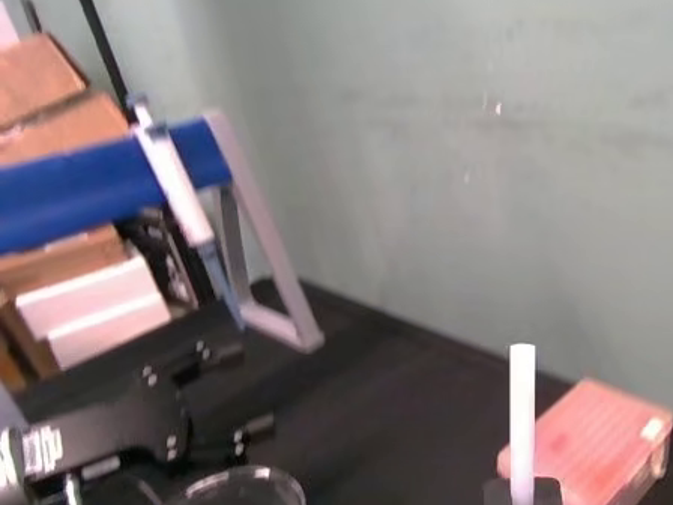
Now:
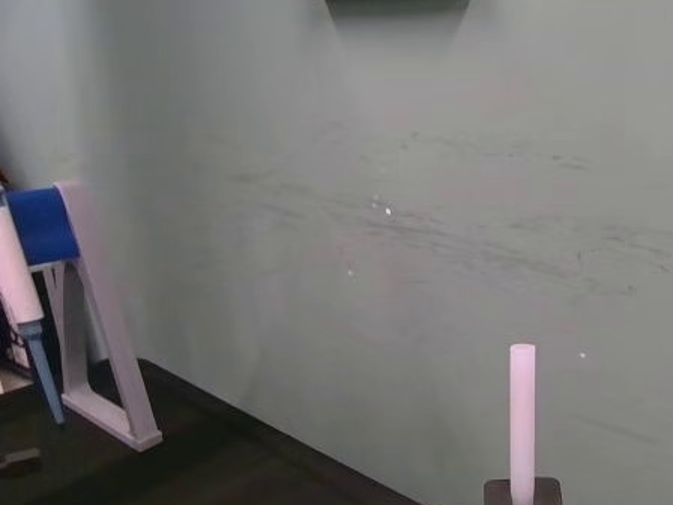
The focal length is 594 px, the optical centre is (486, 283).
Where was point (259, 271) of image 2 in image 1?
[377, 186]
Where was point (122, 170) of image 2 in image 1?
[238, 107]
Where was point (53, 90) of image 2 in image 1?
[165, 39]
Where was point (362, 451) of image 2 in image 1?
[494, 348]
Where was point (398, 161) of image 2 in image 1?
[504, 53]
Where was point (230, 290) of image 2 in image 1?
[352, 209]
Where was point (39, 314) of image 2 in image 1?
[211, 235]
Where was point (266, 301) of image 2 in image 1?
[387, 214]
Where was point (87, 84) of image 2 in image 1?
[195, 28]
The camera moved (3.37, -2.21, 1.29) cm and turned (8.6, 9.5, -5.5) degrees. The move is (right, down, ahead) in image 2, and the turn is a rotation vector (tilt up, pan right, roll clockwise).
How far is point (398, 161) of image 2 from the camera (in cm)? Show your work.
Same point in image 1: (504, 53)
Lens distortion: small
With the camera's turn undone = (504, 53) rotated by (-8.6, -9.5, 5.5) degrees = (423, 148)
Shift in x = 423 - 398 = 25 px
Pixels from centre = 423 - 486 = -63 px
Depth = (focal length × move right - pixels from centre × move ahead) / shift = (594 × 3.37 - (-63) × 1.29) / 25 = (2001.78 - (-81.27)) / 25 = 2083.05 / 25 = 83.3 cm
